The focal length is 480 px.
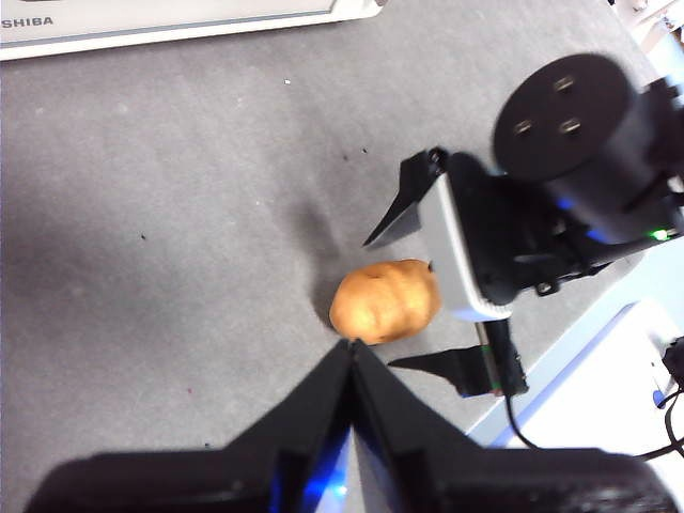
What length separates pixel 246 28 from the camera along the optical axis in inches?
16.09

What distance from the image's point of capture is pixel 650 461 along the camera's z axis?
0.471m

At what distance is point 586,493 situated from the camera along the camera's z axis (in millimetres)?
51

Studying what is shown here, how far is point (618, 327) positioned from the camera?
52.4cm

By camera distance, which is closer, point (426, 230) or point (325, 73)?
point (426, 230)

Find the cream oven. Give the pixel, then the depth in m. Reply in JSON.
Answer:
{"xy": [161, 22], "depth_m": 0.361}

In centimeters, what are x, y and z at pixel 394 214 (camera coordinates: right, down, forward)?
(2.8, -2.7, 30.4)

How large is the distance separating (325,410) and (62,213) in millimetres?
304

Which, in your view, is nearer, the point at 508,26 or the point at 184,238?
the point at 184,238

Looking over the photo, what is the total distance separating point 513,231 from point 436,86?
0.337 meters

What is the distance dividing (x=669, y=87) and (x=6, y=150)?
1.250ft

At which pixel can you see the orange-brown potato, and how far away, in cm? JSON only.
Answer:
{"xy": [385, 300], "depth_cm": 34.4}

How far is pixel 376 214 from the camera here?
43.8 centimetres

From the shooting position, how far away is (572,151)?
198mm

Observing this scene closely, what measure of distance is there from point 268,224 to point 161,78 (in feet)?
0.481

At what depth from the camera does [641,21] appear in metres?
1.607

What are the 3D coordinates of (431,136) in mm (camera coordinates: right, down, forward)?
(84, -126, 505)

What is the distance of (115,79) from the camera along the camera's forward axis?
0.375 m

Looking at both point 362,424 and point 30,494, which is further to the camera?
point 30,494
